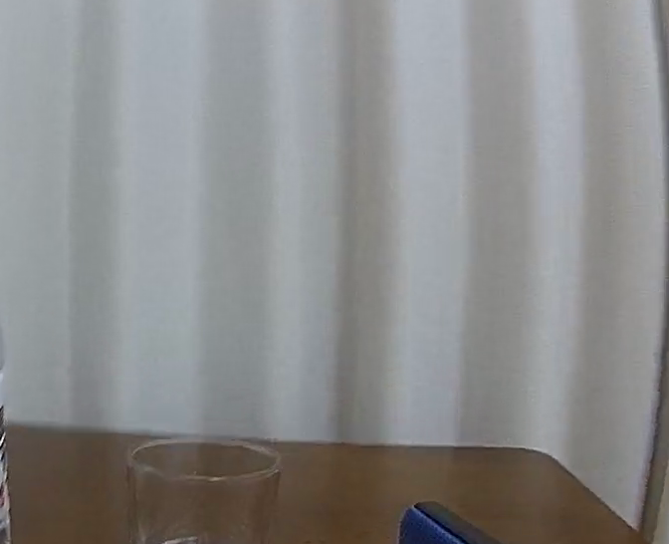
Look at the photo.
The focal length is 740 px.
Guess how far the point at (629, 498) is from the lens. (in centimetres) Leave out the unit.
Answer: 73.4
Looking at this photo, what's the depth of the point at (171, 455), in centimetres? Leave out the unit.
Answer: 35.2
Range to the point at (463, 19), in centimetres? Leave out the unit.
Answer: 73.2
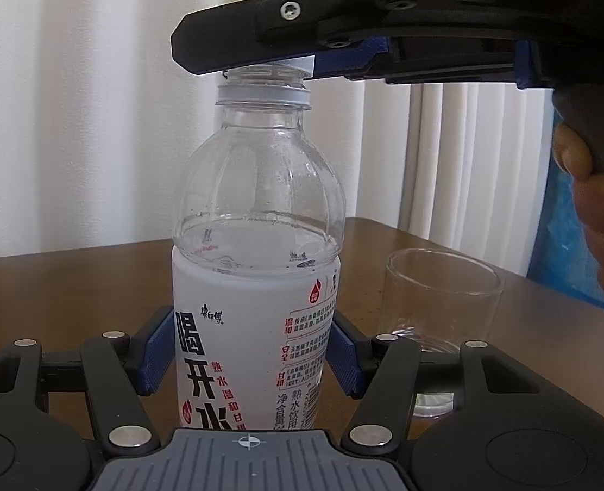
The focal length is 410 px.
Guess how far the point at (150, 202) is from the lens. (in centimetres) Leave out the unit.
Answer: 51.8
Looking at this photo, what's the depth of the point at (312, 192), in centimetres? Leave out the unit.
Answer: 12.6
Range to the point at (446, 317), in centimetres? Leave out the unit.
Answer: 20.6
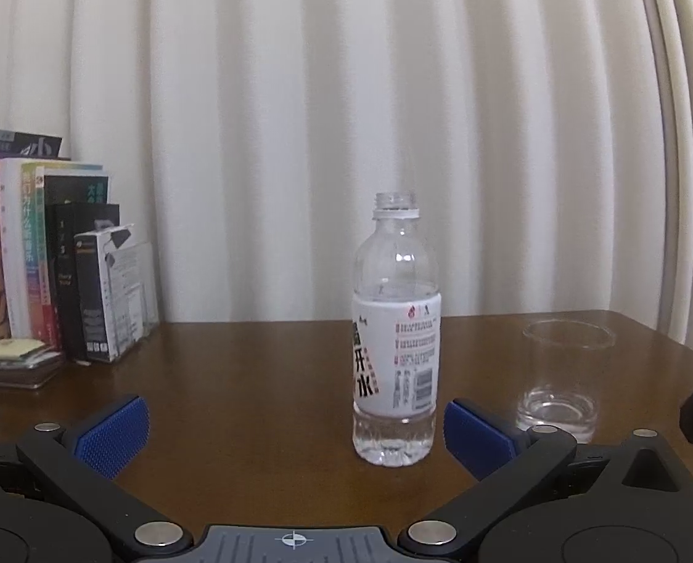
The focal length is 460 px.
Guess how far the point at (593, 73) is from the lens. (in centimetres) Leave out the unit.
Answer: 63.6
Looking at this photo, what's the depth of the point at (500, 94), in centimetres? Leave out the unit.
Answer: 66.0
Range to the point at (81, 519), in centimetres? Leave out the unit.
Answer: 5.6
